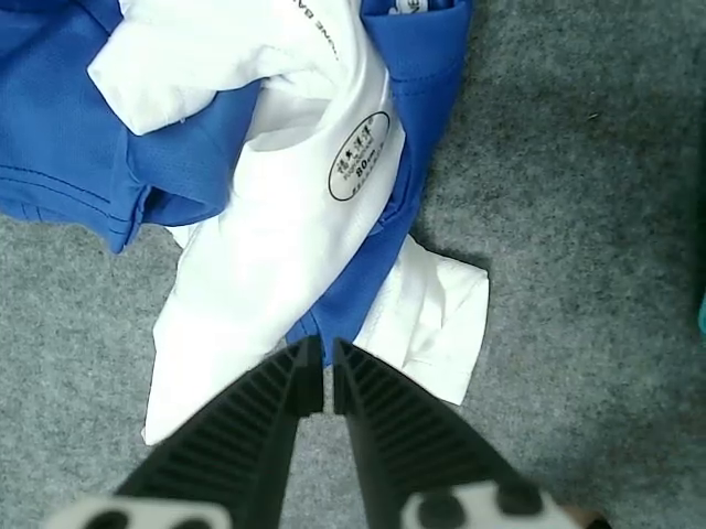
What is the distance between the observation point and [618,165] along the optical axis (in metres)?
0.22

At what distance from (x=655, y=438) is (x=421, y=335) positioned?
13.1 cm

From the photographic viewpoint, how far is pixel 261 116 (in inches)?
7.53

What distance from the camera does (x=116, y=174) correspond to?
0.641 feet

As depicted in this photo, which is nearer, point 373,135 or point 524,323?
point 373,135

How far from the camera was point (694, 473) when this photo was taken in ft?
0.81

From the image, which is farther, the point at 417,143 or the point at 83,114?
the point at 83,114

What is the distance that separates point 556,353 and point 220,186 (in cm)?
17.5

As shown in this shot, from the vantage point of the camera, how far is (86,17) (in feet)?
0.65

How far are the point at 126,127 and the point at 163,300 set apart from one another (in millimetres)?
107

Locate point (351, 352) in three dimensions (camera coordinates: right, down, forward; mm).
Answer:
(0, 22, 125)

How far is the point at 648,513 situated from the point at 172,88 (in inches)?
11.45

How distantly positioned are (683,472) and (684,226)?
0.12 m

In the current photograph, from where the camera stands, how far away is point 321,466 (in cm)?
26.6

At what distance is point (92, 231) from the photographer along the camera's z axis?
25.3cm

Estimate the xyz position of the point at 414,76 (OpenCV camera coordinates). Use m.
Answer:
(0.020, -0.060, 0.159)

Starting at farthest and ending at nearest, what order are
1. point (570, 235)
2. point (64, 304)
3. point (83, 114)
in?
1. point (64, 304)
2. point (570, 235)
3. point (83, 114)

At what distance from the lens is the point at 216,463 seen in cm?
8.7

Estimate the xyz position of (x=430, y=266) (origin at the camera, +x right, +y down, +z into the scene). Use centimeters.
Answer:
(3.6, 0.0, 22.5)

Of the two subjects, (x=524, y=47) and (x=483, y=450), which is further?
(x=524, y=47)

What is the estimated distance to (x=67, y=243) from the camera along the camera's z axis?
0.26 metres

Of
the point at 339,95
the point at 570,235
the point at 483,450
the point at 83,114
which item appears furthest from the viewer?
the point at 570,235

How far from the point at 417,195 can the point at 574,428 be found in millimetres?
149
